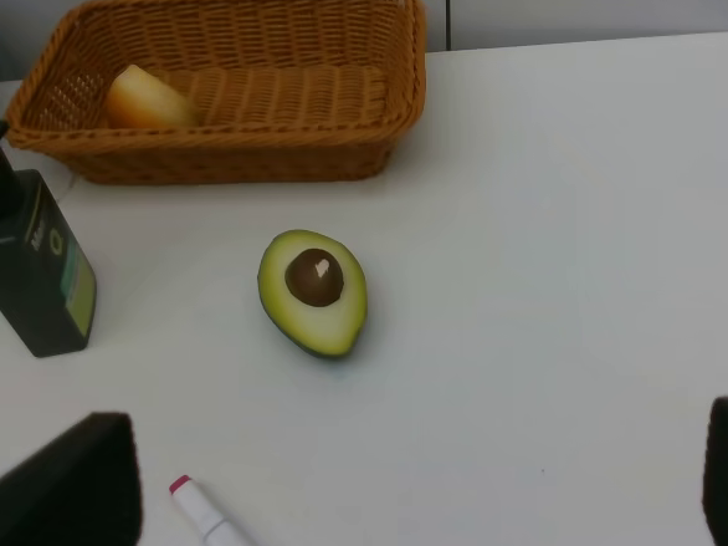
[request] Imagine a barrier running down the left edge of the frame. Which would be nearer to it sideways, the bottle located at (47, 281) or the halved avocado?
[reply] the bottle
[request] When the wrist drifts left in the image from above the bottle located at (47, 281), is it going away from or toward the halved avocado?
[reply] away from
